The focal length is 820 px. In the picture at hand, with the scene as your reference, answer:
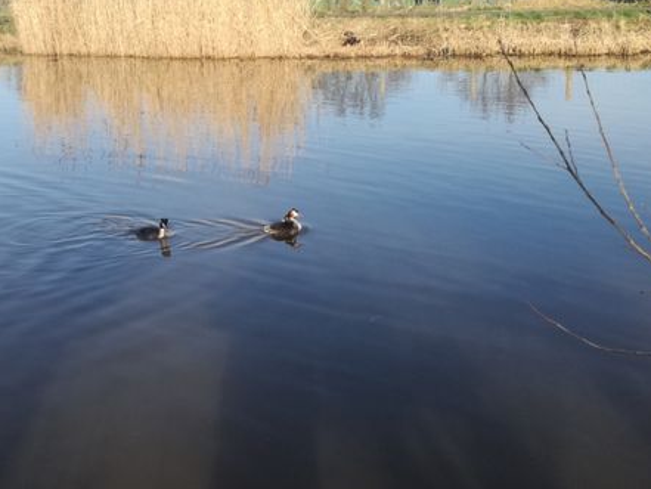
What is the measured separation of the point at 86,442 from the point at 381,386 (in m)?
1.76

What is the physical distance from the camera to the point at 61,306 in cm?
602

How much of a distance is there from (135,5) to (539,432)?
20246mm

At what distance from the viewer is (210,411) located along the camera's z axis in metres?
4.64

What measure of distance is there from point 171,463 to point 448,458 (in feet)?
4.67

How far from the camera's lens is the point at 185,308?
607cm

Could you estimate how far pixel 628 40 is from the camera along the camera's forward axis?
23888mm

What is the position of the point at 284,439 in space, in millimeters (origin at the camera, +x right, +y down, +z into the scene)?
(-224, 1042, 4410)

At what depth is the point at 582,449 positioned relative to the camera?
4.42 meters

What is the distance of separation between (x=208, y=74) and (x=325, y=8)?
50.6 ft

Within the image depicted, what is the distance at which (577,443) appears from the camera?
4477 mm

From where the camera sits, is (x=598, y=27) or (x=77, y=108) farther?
(x=598, y=27)

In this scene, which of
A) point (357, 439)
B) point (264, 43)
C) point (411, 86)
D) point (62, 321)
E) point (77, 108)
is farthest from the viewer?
point (264, 43)

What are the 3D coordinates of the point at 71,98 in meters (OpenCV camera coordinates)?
(-5.11, -2.94, 16.31)

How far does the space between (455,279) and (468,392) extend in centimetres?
187

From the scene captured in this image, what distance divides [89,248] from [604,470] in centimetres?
484

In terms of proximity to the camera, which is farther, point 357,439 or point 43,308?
point 43,308

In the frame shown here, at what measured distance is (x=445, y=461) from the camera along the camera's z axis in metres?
4.30

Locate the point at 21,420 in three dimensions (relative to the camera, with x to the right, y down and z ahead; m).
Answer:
(-1.70, 0.98, 4.50)

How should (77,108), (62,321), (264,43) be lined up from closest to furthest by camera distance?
(62,321)
(77,108)
(264,43)

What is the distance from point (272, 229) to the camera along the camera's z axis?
7749mm

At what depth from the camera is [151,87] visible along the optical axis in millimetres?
17275

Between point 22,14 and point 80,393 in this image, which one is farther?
point 22,14
